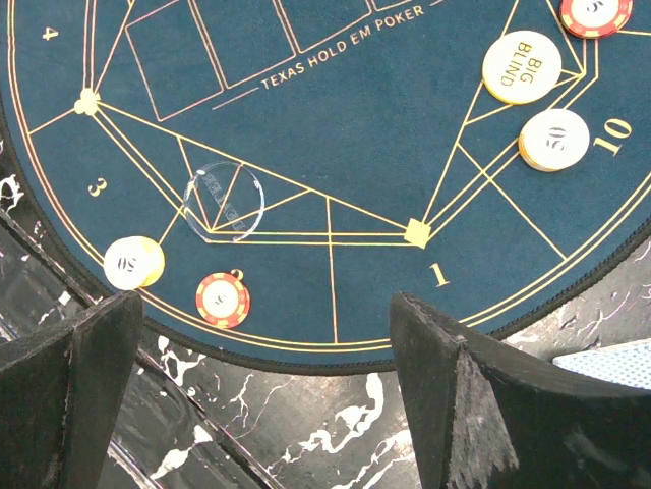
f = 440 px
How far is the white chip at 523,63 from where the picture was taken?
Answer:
approximately 30.2 centimeters
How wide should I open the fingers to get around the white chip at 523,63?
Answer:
approximately 5.1 centimeters
